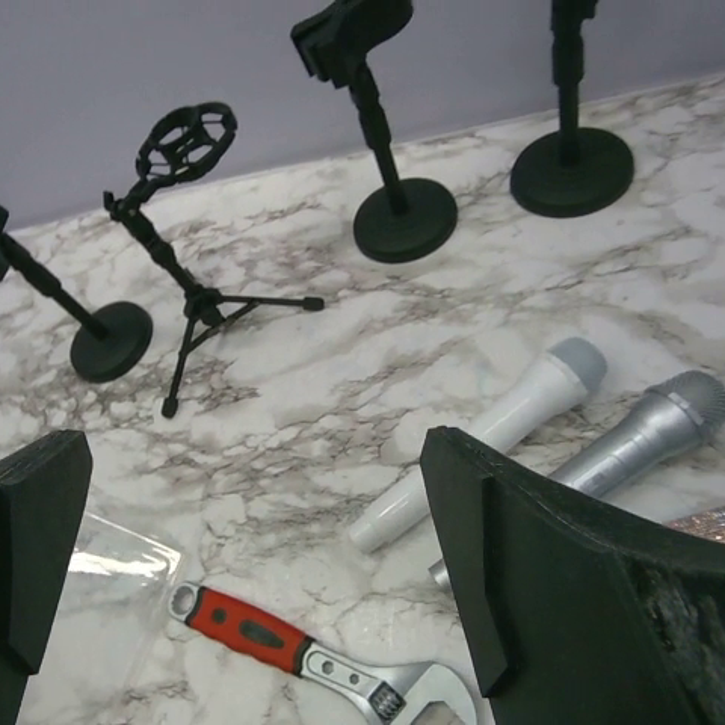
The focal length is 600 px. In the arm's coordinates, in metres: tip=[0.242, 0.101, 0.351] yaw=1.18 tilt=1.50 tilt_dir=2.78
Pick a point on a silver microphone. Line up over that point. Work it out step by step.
Silver microphone: at (678, 414)
Where the gripper would land: (462, 661)
Gap right in the picture: about 0.173 m
Gap up in the picture: about 0.128 m
Picture right, in the arm's axes = (cos(yaw), sin(yaw)) = (cos(1.18), sin(1.18)) = (0.381, 0.925)
Picture up, in the arm's axes = (-sin(yaw), cos(yaw)) = (-0.925, 0.381)
Move = gap right * picture right + gap up * picture up = 0.173 * (0.381, 0.925) + 0.128 * (-0.925, 0.381) = (-0.052, 0.209) m
New position = tip + move = (0.242, 0.101) + (-0.052, 0.209) = (0.190, 0.310) m
Length of the move = sqrt((-0.052)^2 + 0.209^2) = 0.215 m
Lined up before the move (within 0.02 m)? 0.215 >= 0.02, so no
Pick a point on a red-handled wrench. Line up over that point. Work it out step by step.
Red-handled wrench: at (390, 695)
Where the gripper would land: (462, 661)
Gap right in the picture: about -0.050 m
Gap up in the picture: about -0.018 m
Picture right, in the arm's axes = (cos(yaw), sin(yaw)) = (cos(1.18), sin(1.18)) = (0.381, 0.925)
Picture up, in the arm's axes = (-sin(yaw), cos(yaw)) = (-0.925, 0.381)
Move = gap right * picture right + gap up * picture up = -0.050 * (0.381, 0.925) + (-0.018) * (-0.925, 0.381) = (-0.002, -0.053) m
New position = tip + move = (0.242, 0.101) + (-0.002, -0.053) = (0.240, 0.048) m
Length of the move = sqrt((-0.002)^2 + (-0.053)^2) = 0.053 m
Lined up before the move (within 0.02 m)? 0.053 >= 0.02, so no
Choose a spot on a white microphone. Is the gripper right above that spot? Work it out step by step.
White microphone: at (565, 376)
Where the gripper would land: (462, 661)
Gap right in the picture: about 0.115 m
Gap up in the picture: about 0.173 m
Picture right, in the arm's axes = (cos(yaw), sin(yaw)) = (cos(1.18), sin(1.18)) = (0.381, 0.925)
Picture up, in the arm's axes = (-sin(yaw), cos(yaw)) = (-0.925, 0.381)
Move = gap right * picture right + gap up * picture up = 0.115 * (0.381, 0.925) + 0.173 * (-0.925, 0.381) = (-0.116, 0.172) m
New position = tip + move = (0.242, 0.101) + (-0.116, 0.172) = (0.126, 0.273) m
Length of the move = sqrt((-0.116)^2 + 0.172^2) = 0.207 m
Lined up (within 0.02 m)? 0.207 >= 0.02, so no
